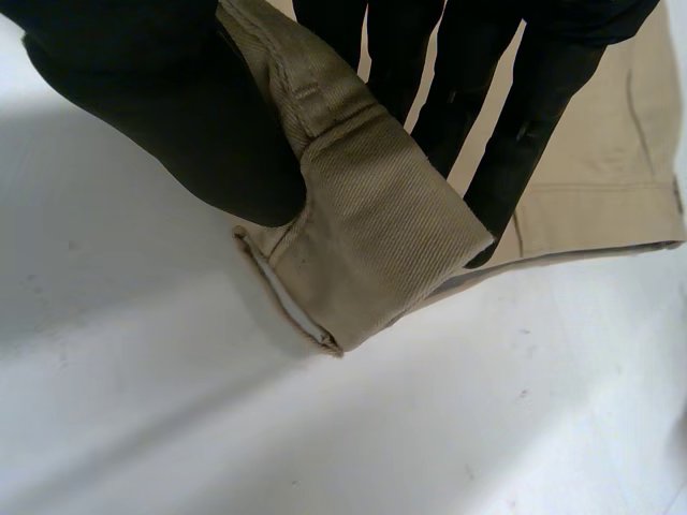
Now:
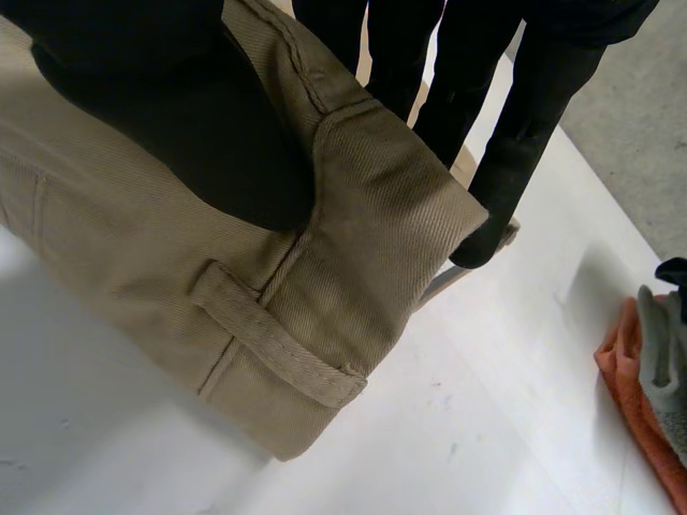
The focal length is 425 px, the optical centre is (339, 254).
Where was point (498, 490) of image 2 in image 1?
[553, 445]
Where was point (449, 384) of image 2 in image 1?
[538, 335]
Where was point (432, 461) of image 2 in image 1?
[499, 397]
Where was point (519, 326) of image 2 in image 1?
[629, 304]
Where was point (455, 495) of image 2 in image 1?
[512, 433]
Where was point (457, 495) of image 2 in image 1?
[513, 434]
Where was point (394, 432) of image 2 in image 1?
[473, 360]
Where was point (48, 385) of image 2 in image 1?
[200, 223]
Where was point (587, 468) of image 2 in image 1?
[651, 460]
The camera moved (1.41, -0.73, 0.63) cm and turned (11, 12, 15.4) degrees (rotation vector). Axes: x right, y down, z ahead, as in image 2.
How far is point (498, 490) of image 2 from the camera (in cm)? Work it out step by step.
Match in image 1: (553, 445)
Lens distortion: small
Without the rotation = (553, 445) rotated by (-11, -12, -15.4) degrees = (518, 473)
Shift in x = 518 - 498 = 20 px
Pixels from centre = 518 - 339 = 179 px
Depth = (focal length * move right - pixels from centre * move ahead) / shift = (425 * 1.41 - 179 * 0.63) / 20 = (599.25 - 112.77) / 20 = 486.48 / 20 = 24.3 cm
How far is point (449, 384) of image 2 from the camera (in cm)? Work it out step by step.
Match in image 1: (538, 335)
Lens distortion: small
Without the rotation = (538, 335) rotated by (-11, -12, -15.4) degrees = (469, 369)
Shift in x = 469 - 449 = 20 px
Pixels from centre = 469 - 339 = 130 px
Depth = (focal length * move right - pixels from centre * move ahead) / shift = (425 * 1.41 - 130 * 0.63) / 20 = (599.25 - 81.9) / 20 = 517.35 / 20 = 25.9 cm
